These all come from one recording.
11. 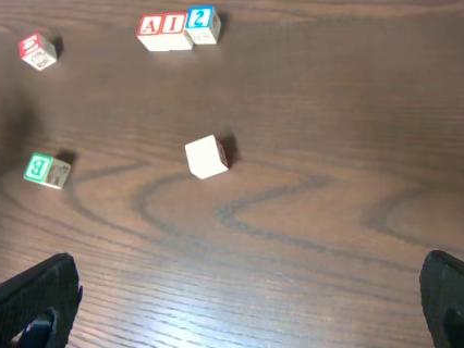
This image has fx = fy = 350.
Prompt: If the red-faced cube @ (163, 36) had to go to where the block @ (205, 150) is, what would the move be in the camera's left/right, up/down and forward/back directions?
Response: Right: 55 mm; down: 131 mm; back: 66 mm.

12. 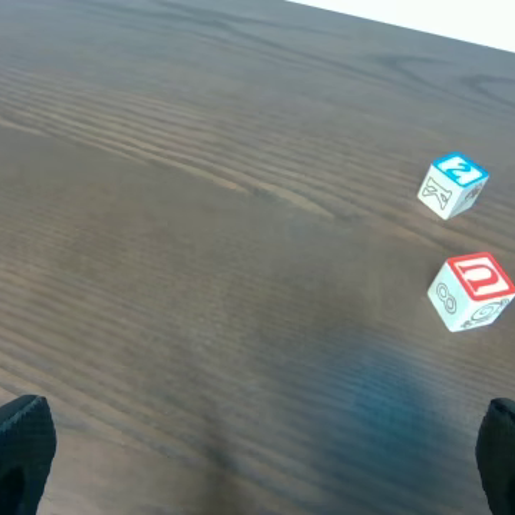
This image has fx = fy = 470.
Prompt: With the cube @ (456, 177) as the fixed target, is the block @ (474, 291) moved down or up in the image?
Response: Up.

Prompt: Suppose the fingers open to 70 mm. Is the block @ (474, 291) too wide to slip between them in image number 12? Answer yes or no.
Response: No.

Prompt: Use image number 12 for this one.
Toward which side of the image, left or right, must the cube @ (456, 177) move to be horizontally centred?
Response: Left.

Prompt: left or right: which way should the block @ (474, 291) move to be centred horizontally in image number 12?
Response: Left.

